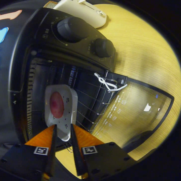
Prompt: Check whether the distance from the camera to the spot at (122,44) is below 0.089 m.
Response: no

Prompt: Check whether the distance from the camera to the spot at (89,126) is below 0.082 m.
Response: no

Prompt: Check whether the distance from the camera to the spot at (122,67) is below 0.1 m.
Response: no

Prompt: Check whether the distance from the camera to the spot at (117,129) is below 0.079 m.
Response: no

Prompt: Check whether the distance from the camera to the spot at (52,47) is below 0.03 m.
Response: no

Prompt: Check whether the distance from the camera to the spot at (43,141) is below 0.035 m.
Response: no

